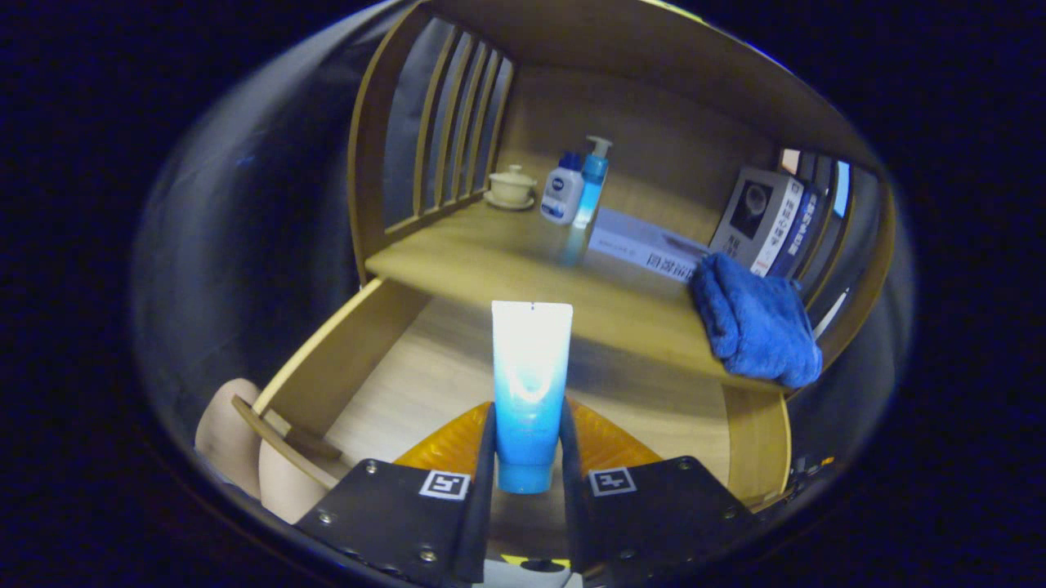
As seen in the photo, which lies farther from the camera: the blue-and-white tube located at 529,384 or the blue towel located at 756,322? The blue towel.
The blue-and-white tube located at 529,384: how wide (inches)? Approximately 1.3 in.
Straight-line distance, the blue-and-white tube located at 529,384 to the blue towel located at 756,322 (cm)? Approximately 22.2 cm.
